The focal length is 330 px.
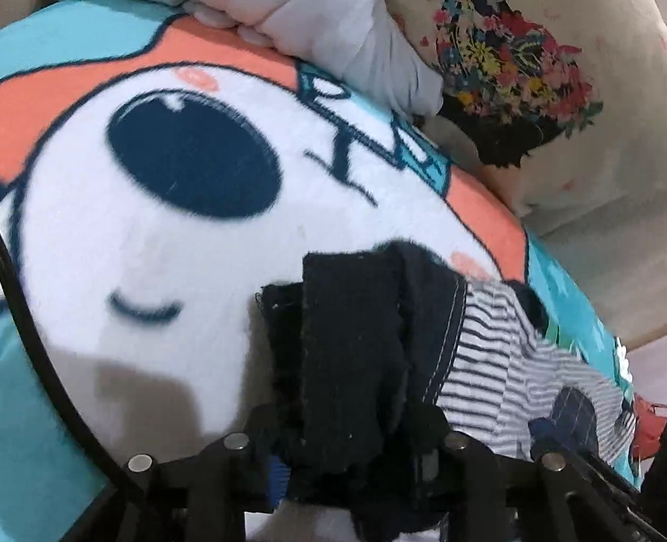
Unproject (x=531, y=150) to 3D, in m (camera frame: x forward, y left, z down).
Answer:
(0.248, -0.181, -0.115)

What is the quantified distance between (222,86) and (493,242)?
0.834 feet

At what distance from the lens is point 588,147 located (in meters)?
0.21

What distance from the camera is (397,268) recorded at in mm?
125

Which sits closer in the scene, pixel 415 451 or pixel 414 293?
pixel 415 451

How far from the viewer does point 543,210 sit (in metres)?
0.35

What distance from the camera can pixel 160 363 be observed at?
0.313 feet

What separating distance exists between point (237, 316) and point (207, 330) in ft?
0.04

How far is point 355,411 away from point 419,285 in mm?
57

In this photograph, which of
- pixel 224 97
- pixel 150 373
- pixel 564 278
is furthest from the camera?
pixel 564 278

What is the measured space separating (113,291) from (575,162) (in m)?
0.35

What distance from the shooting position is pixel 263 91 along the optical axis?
0.665ft

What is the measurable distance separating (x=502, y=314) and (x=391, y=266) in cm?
7.7

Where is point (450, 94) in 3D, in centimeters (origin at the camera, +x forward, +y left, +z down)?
(24.9, -10.2, -15.9)

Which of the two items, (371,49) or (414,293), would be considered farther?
(371,49)

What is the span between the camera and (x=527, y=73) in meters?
0.19

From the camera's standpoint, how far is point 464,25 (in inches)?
7.41

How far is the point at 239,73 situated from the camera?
20.1cm

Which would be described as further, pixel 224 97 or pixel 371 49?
pixel 371 49

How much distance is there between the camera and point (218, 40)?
0.697 feet

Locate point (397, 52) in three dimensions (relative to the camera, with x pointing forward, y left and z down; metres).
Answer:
(0.234, -0.052, -0.190)

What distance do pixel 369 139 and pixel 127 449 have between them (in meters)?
0.24

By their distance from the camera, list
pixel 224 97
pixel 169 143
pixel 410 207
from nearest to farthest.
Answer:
pixel 169 143, pixel 224 97, pixel 410 207
